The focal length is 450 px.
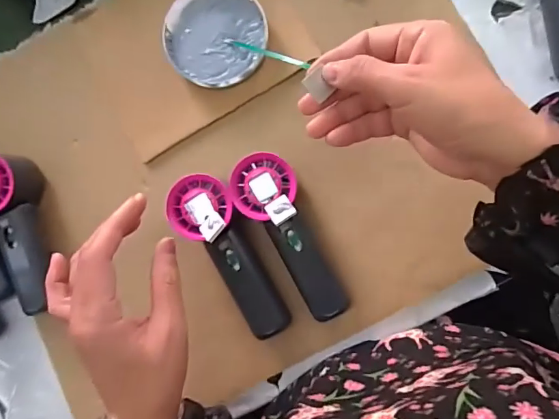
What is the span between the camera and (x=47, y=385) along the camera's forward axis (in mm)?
463

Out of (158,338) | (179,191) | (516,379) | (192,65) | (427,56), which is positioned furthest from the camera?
(192,65)

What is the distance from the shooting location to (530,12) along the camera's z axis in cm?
40.8

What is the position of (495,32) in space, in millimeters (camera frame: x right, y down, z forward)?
(206, -169, 415)

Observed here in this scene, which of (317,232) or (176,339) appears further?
(317,232)

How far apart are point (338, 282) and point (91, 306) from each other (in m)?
0.206

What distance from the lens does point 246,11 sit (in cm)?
43.6

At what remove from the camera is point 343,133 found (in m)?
0.307

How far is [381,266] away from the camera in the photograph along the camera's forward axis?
0.395m

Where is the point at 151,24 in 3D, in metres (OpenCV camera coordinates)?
(-0.127, -0.185, 0.445)

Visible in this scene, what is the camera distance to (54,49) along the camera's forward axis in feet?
1.512

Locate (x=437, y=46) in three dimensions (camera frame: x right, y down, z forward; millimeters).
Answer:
(94, -97, 260)

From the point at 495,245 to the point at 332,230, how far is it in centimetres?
15.0

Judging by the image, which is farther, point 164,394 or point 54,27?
point 54,27

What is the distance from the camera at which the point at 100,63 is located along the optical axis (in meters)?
0.445

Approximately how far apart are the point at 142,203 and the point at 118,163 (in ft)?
0.421

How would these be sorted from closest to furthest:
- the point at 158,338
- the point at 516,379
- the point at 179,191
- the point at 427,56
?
the point at 516,379, the point at 427,56, the point at 158,338, the point at 179,191

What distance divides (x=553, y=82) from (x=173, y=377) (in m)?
0.407

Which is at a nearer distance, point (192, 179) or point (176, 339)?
point (176, 339)

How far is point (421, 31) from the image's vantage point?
270 millimetres

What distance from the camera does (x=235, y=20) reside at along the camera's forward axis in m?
0.437

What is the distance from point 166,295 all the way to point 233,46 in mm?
251

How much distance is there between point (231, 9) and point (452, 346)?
14.39 inches
